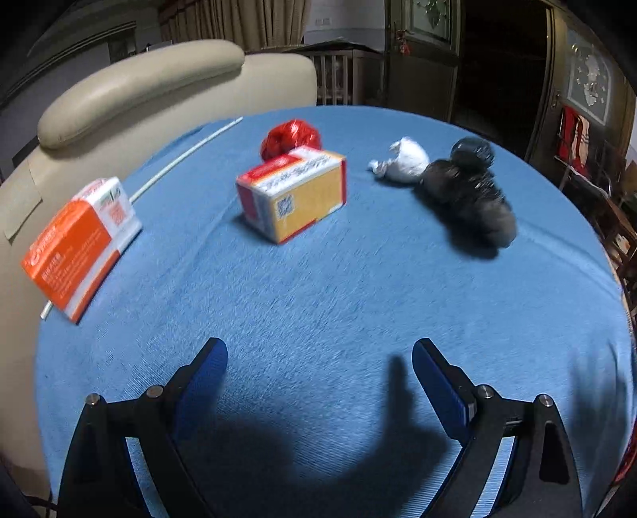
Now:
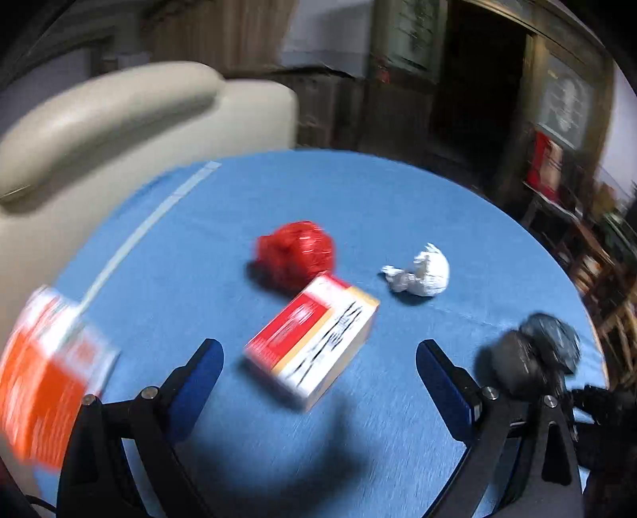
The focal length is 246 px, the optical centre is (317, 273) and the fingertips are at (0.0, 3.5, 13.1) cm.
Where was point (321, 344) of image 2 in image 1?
[291, 173]
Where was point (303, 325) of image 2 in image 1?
[280, 166]
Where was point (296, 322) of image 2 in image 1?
[276, 166]
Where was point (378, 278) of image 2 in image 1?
[365, 172]
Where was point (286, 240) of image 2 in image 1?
[281, 130]
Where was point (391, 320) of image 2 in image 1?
[372, 194]
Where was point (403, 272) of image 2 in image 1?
[383, 161]
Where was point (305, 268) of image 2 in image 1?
[293, 144]
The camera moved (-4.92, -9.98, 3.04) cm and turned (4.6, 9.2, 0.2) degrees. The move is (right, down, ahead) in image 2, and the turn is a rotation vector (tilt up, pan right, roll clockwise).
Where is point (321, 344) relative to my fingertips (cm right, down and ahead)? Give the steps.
In image 1: (291, 173)
Lens distortion: small
With the camera's turn undone = (291, 173) rotated by (-4.6, -9.2, -0.2) degrees = (251, 193)
Shift in y = 193 − 344 = -151 px
Pixels from centre = 193 − 273 = -80 px
Depth = (focal length × move down − pixels from centre × move ahead) / shift = (246 × (-9.98) − (-80) × 3.04) / (-151) = (-2455.08 − (-243.2)) / (-151) = -2211.88 / (-151) = 14.6 cm
Right of the camera ≈ 0.2 cm
Down from the camera ≈ 4.4 cm
From the fingertips = (right, down, depth) − fingertips = (0.2, 4.4, 14.6) − (0.0, 3.5, 13.1) = (0.2, 0.9, 1.5) cm
Between the fingers? maybe
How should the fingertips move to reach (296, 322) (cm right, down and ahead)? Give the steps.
In image 1: (276, 166)
Lens distortion: too large to triangulate
Estimated depth ≈ 14.6 cm
Right of the camera = (x − centre x) × depth / focal length = (296 − 317) × 14.6 / 246 = -1.2 cm
Down from the camera = (y − centre y) × depth / focal length = (322 − 273) × 14.6 / 246 = 2.9 cm
From the fingertips = (right, down, depth) − fingertips = (-1.2, 2.9, 14.6) − (0.0, 3.5, 13.1) = (-1.2, -0.6, 1.5) cm
Between the fingers? no
